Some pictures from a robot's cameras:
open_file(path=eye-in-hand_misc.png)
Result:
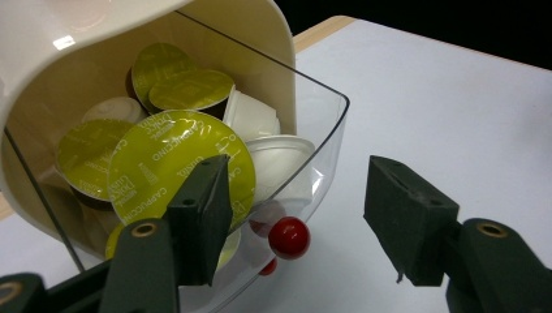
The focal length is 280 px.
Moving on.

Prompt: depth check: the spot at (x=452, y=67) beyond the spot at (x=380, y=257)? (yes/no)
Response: yes

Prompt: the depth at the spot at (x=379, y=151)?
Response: 32 cm

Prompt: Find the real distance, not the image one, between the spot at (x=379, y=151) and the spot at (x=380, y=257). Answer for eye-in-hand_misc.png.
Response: 12 cm

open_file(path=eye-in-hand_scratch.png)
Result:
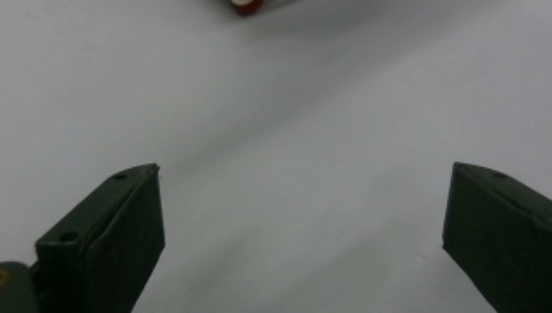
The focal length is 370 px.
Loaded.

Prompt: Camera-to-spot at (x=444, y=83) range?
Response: 16 cm

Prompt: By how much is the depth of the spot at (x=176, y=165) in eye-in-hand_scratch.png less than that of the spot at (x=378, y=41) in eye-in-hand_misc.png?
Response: 35 cm

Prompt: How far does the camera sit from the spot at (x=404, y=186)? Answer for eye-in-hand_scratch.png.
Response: 13 cm

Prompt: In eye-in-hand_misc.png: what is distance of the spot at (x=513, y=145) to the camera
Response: 31 cm

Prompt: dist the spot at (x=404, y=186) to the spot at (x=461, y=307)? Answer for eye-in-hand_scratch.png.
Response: 4 cm

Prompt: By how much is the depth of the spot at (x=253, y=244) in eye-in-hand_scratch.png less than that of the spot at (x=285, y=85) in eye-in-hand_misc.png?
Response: 4 cm

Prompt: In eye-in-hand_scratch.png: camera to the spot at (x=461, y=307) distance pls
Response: 11 cm

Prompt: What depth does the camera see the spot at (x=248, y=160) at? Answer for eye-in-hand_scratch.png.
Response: 14 cm

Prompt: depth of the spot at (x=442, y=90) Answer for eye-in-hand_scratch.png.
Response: 16 cm

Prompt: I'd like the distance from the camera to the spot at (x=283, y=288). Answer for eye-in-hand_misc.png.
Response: 23 cm

